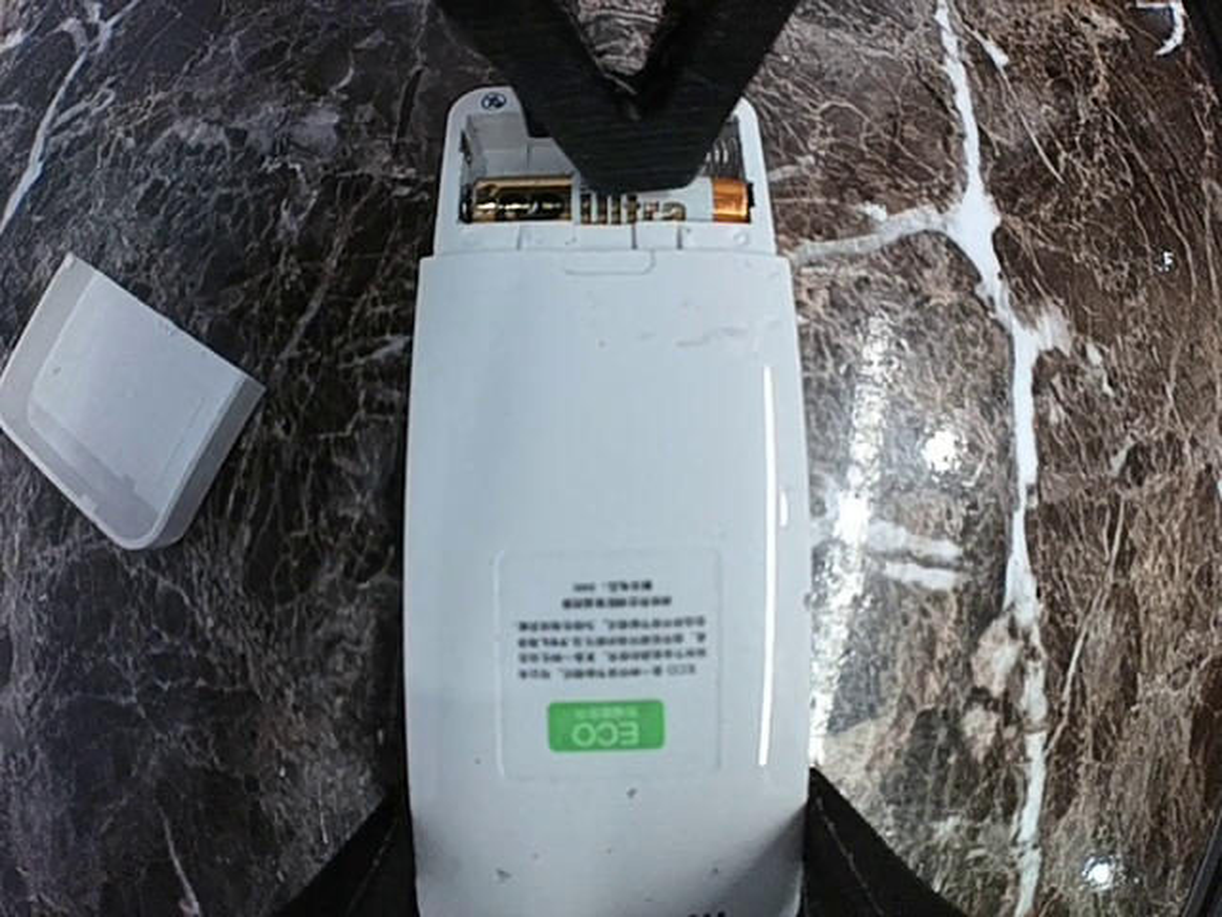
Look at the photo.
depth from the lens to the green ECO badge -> 3 inches
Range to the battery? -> 4 inches
